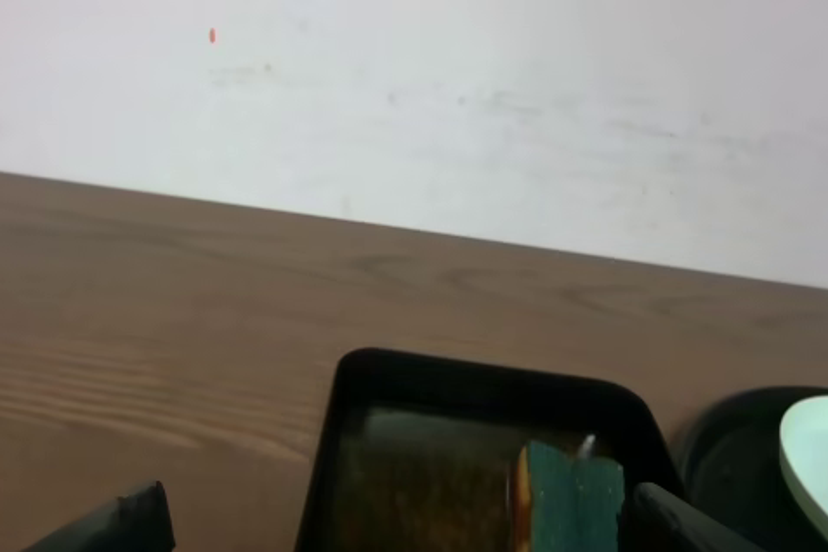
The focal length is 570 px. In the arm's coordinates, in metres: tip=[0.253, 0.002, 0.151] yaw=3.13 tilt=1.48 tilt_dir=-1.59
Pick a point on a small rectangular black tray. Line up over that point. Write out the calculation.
Small rectangular black tray: pixel (424, 410)
Going straight down, the gripper lands: below the image
Gap right in the image ≈ 0.041 m
Gap up in the image ≈ 0.211 m
Image right, in the arm's axes = (cos(yaw), sin(yaw)) = (cos(3.13), sin(3.13)) = (-1.000, 0.012)
Image up, in the arm's axes = (-sin(yaw), cos(yaw)) = (-0.012, -1.000)
Move = gap right × image right + gap up × image up = 0.041 × (-1.000, 0.012) + 0.211 × (-0.012, -1.000) = (-0.044, -0.211) m
Target = tip + move = (0.253, 0.002) + (-0.044, -0.211) = (0.209, -0.209) m
Length of the move = √((-0.044)² + (-0.211)²) = 0.216 m
Lined up before moving (within 0.02 m)? 0.216 ≥ 0.02, so no
